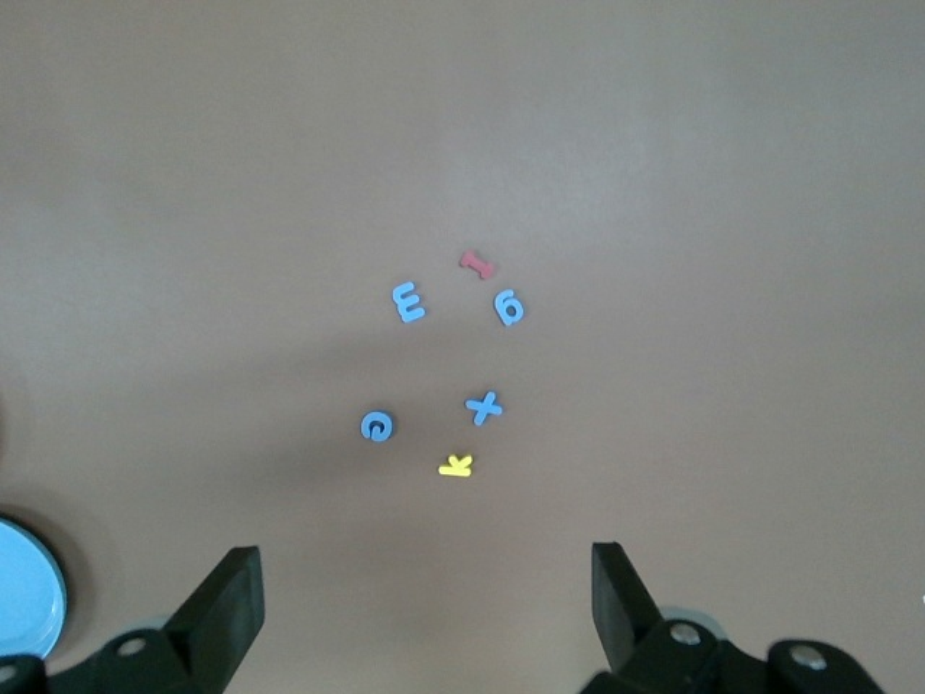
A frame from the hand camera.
Measure how far the dark red letter located at [477, 263] is from the gripper's fingertips. Use millimetres.
422mm
